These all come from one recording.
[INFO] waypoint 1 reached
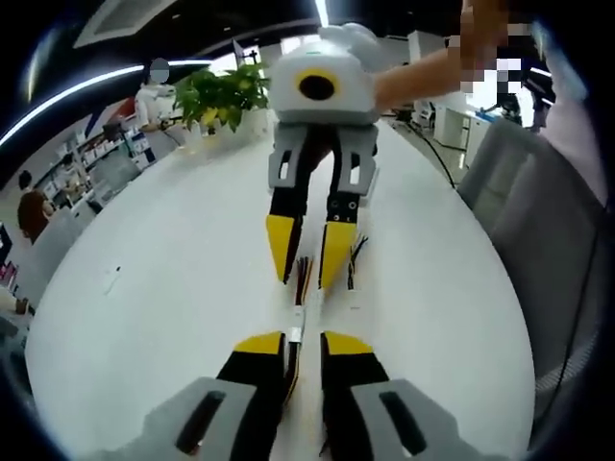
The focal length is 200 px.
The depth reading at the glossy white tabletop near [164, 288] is 0.207 metres.
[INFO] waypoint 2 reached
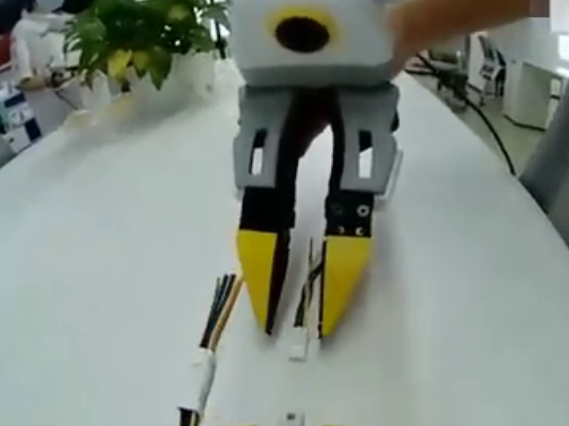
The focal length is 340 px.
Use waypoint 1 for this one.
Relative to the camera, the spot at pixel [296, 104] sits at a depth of 0.120 metres.
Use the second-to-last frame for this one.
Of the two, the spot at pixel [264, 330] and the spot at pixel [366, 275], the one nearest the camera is the spot at pixel [264, 330].
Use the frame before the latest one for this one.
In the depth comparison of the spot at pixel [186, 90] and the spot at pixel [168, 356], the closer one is the spot at pixel [168, 356].
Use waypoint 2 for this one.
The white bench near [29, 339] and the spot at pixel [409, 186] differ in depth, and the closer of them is the white bench near [29, 339].
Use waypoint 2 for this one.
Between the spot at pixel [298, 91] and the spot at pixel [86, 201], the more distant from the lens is the spot at pixel [86, 201].
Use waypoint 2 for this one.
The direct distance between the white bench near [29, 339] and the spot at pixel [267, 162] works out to 0.210 metres.
